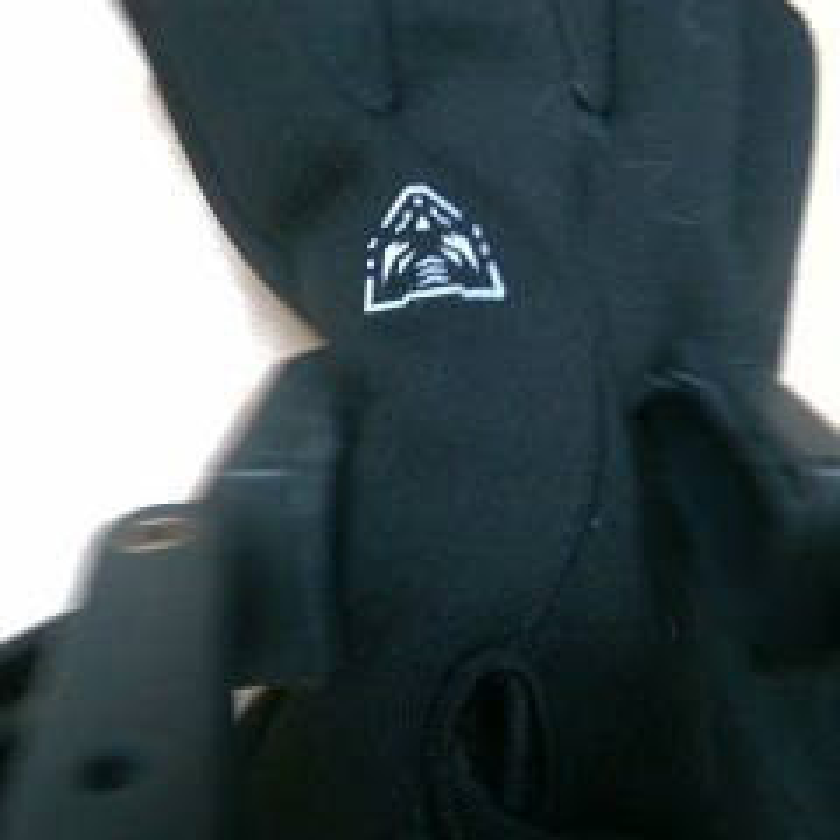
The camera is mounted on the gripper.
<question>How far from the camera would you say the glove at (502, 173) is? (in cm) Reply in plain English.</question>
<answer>Measured from the camera, the glove at (502, 173) is 11.1 cm away.</answer>
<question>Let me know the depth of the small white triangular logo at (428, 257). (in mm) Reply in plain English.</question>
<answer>From the viewpoint of this photo, the small white triangular logo at (428, 257) is 103 mm away.</answer>
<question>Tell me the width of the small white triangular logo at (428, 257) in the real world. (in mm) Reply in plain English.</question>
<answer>Side to side, the width of the small white triangular logo at (428, 257) is about 16 mm.</answer>
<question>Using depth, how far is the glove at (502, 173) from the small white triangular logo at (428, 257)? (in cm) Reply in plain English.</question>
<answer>The distance separating the glove at (502, 173) and the small white triangular logo at (428, 257) is roughly 1.9 cm.</answer>
